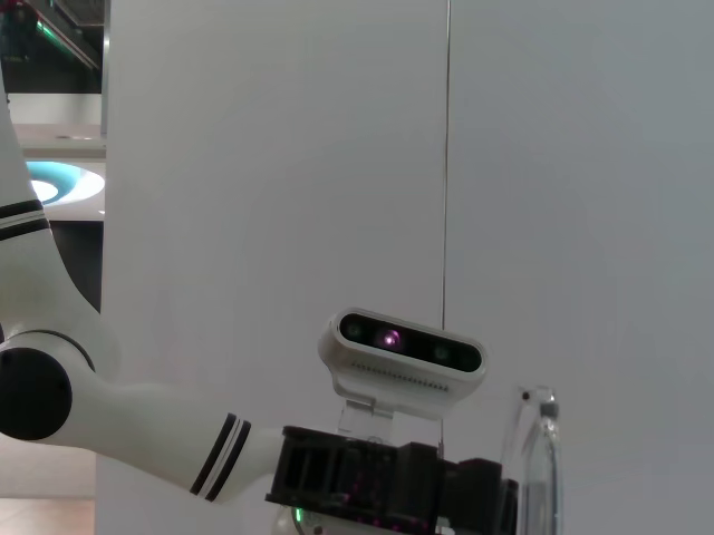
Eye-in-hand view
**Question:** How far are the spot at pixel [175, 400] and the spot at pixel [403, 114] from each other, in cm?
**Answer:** 49.3cm

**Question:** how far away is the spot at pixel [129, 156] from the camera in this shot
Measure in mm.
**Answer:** 851mm

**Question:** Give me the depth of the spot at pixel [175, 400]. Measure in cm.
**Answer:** 48.5cm

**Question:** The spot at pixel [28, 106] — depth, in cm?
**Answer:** 340.5cm

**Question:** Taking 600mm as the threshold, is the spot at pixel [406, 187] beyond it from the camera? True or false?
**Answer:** true

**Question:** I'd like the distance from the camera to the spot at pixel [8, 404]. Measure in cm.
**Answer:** 43.9cm

